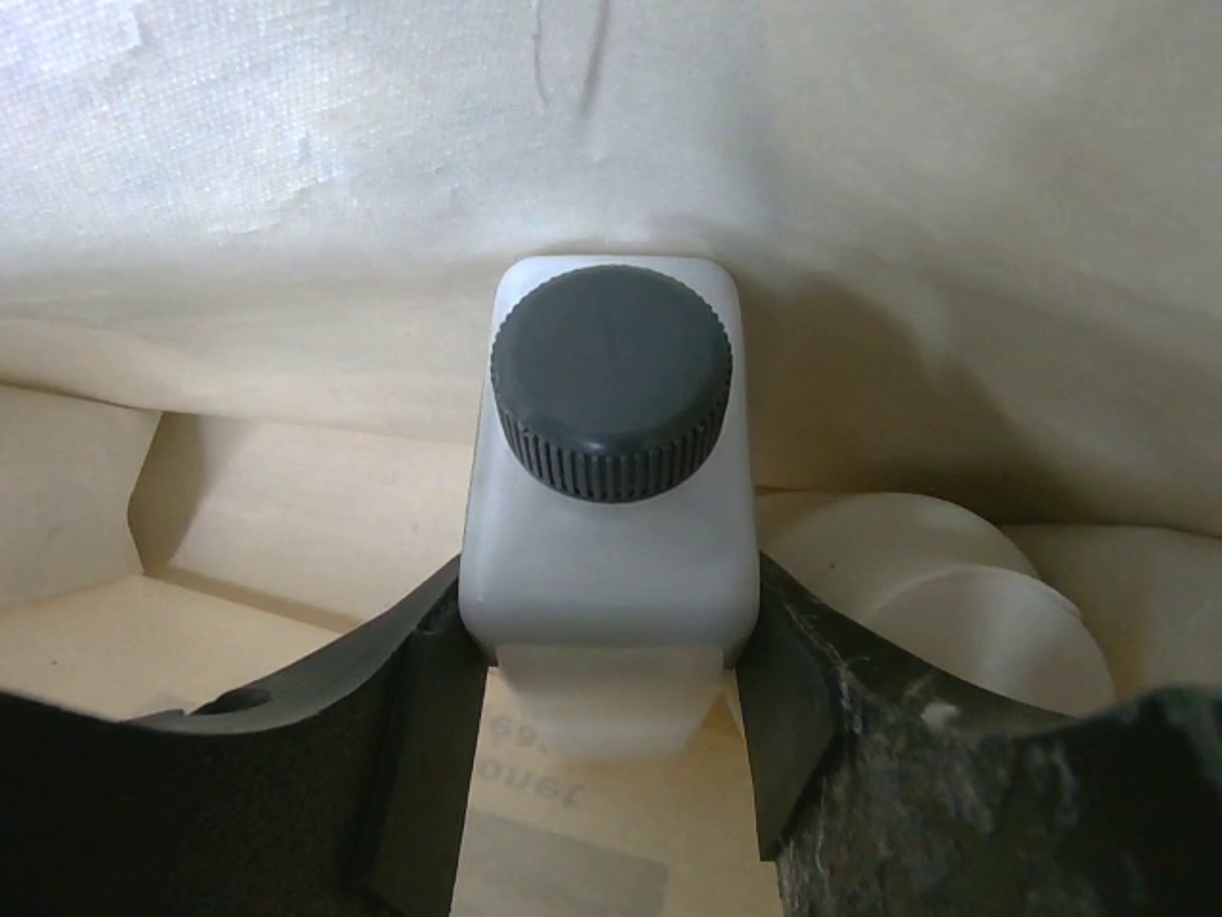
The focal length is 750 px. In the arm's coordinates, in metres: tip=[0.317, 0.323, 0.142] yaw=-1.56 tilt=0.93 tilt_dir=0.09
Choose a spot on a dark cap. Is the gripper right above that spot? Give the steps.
Dark cap: pixel (606, 478)
Where the gripper would land: (614, 560)
Gap right in the picture: about 0.006 m
Gap up in the picture: about 0.014 m
Picture right, in the arm's axes = (cos(yaw), sin(yaw)) = (cos(-1.56), sin(-1.56)) = (0.011, -1.000)
Picture up, in the arm's axes = (-sin(yaw), cos(yaw)) = (1.000, 0.011)
Move = gap right * picture right + gap up * picture up = 0.006 * (0.011, -1.000) + 0.014 * (1.000, 0.011) = (0.014, -0.006) m
New position = tip + move = (0.317, 0.323) + (0.014, -0.006) = (0.331, 0.317) m
Distance to move = sqrt(0.014^2 + (-0.006)^2) = 0.015 m
Lined up (within 0.02 m)? 0.015 < 0.02, so yes
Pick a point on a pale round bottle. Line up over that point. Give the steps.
Pale round bottle: pixel (953, 612)
Where the gripper would land: (614, 560)
Gap right in the picture: about 0.060 m
Gap up in the picture: about -0.008 m
Picture right, in the arm's axes = (cos(yaw), sin(yaw)) = (cos(-1.56), sin(-1.56)) = (0.011, -1.000)
Picture up, in the arm's axes = (-sin(yaw), cos(yaw)) = (1.000, 0.011)
Move = gap right * picture right + gap up * picture up = 0.060 * (0.011, -1.000) + (-0.008) * (1.000, 0.011) = (-0.007, -0.060) m
New position = tip + move = (0.317, 0.323) + (-0.007, -0.060) = (0.310, 0.263) m
Distance to move = sqrt((-0.007)^2 + (-0.060)^2) = 0.060 m
Lined up already (within 0.02 m)? 0.060 >= 0.02, so no
